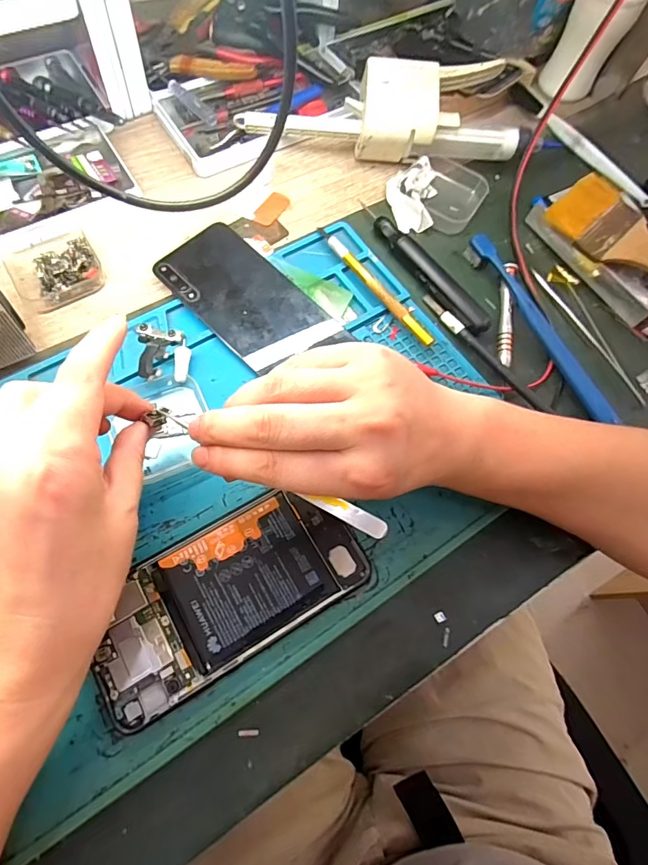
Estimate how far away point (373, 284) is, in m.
0.334
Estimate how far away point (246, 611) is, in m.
0.251
